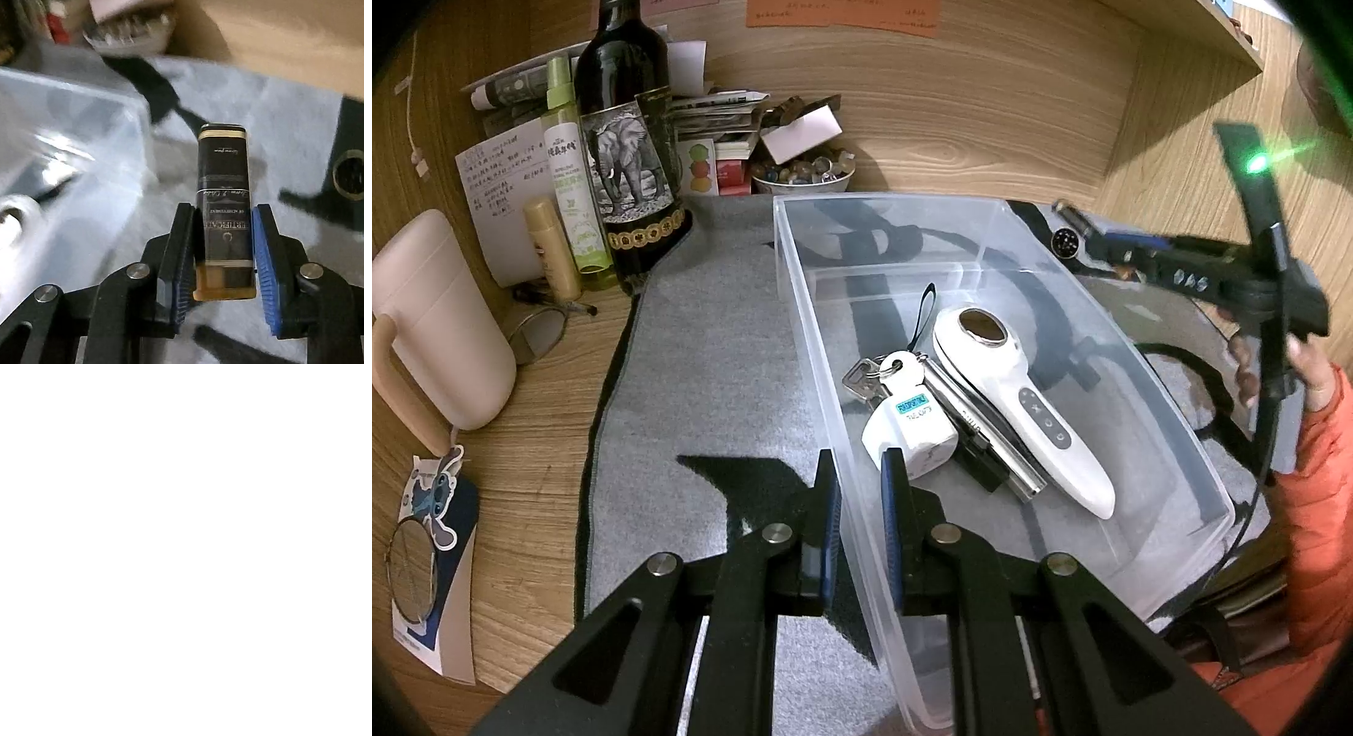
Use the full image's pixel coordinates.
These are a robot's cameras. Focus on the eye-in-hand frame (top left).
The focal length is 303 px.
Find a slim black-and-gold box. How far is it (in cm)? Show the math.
Position in the image: (224, 198)
Edges: (198, 212), (250, 212)
Span in the image = 250 - 198 = 52 px
Real span ≈ 2.1 cm
Distance = focal length * real span / span in the image = 303 * 2.1 / 52 = 12.2 cm
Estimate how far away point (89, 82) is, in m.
0.297
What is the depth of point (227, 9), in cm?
33.2
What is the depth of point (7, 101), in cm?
21.2
